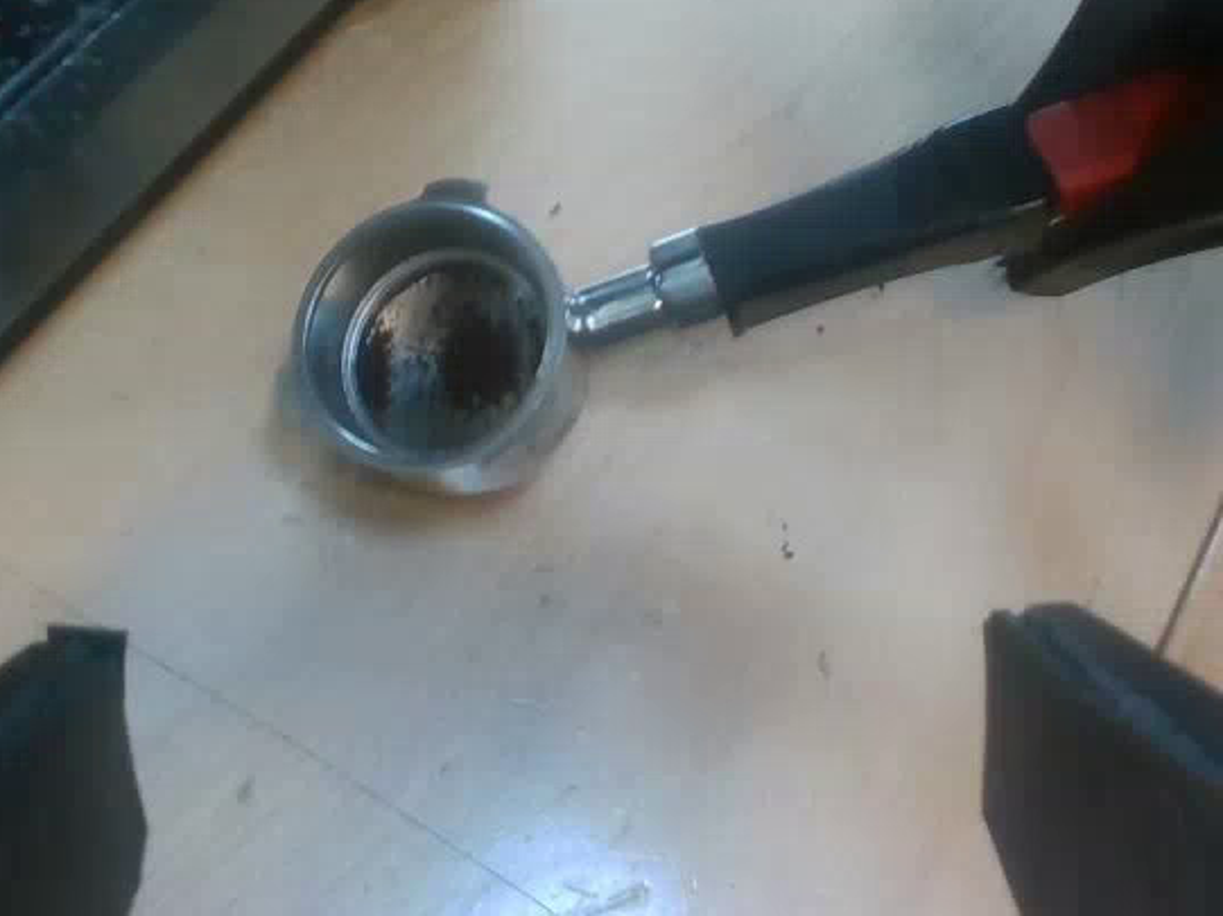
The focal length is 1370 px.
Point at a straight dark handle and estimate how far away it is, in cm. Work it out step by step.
Position in the image: (862, 227)
Edge pixels: (717, 287), (1043, 164)
Apparent span = √((1043 - 717)² + (287 - 164)²) = 348 px
Actual span ≈ 6.9 cm
Depth = focal length · actual span / apparent span = 1370 · 6.9 / 348 = 27.2 cm
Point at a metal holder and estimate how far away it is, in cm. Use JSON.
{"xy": [432, 351], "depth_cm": 31.6}
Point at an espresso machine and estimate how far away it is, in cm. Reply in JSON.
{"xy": [3, 57], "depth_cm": 28.8}
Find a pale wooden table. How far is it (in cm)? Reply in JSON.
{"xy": [794, 577], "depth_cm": 31.1}
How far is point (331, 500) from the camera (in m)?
0.306
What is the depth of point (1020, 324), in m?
0.351
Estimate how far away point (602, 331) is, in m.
0.314
